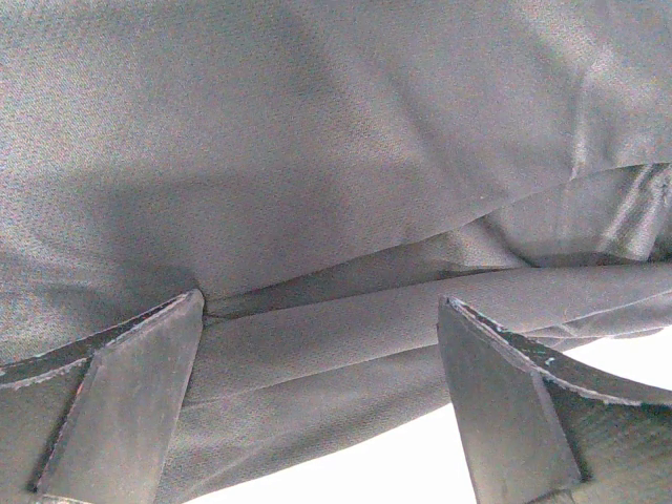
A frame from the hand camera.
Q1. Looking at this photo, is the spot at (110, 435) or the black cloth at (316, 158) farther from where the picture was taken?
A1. The farther one is the black cloth at (316, 158).

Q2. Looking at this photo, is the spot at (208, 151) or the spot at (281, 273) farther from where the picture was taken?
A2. The farther one is the spot at (281, 273).

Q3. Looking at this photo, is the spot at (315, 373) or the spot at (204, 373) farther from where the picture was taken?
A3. The farther one is the spot at (315, 373).

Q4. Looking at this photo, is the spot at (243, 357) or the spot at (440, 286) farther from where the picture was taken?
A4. The farther one is the spot at (440, 286).

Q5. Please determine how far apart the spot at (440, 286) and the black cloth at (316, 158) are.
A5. Best guess: 0.080 m.

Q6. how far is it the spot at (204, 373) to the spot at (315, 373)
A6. Just about 0.047 m.

